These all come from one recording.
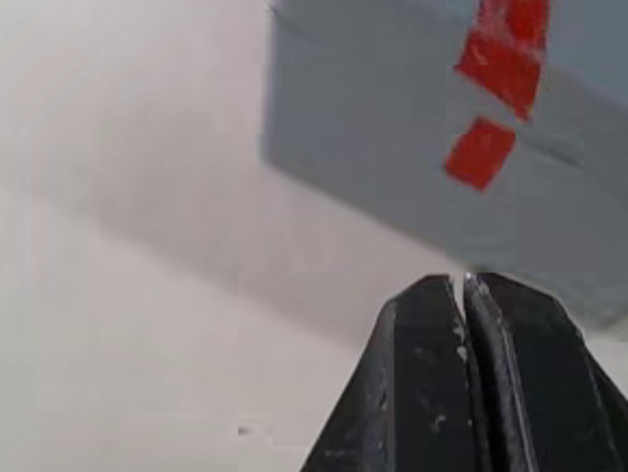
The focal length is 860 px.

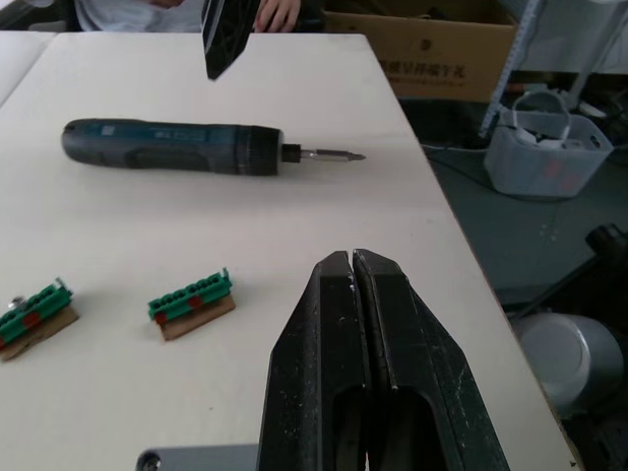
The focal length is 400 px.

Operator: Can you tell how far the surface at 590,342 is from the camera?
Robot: 34.4 cm
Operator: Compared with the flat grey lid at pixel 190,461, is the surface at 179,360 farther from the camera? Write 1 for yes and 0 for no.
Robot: 1
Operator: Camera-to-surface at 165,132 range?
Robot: 30.1 cm
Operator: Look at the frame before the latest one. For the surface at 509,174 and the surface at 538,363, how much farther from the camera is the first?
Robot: 5.8 cm
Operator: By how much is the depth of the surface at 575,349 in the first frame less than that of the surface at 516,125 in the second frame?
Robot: 130.0 cm
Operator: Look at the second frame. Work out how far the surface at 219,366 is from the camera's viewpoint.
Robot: 21.6 cm
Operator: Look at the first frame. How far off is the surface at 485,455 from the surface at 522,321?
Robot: 1.6 cm
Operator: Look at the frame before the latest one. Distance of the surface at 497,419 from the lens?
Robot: 6.9 cm
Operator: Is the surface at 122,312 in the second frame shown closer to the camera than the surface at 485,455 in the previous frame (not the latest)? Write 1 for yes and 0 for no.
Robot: 0
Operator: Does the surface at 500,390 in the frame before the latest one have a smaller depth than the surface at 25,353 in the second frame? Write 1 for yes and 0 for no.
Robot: 1
